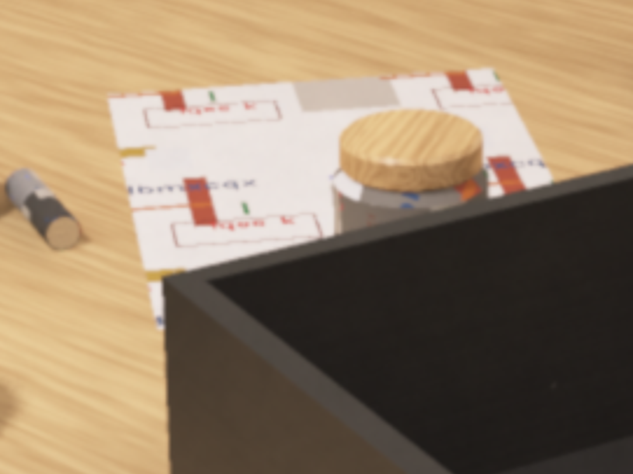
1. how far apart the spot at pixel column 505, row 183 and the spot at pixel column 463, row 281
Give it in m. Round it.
0.3m
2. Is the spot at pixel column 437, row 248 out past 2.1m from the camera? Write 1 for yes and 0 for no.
0
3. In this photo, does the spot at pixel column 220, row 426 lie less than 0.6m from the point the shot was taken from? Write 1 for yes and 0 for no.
0
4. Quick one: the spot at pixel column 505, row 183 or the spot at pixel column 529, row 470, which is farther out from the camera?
the spot at pixel column 505, row 183
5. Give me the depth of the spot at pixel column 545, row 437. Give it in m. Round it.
1.3m
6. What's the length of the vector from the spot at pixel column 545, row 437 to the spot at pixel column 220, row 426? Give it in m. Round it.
0.2m
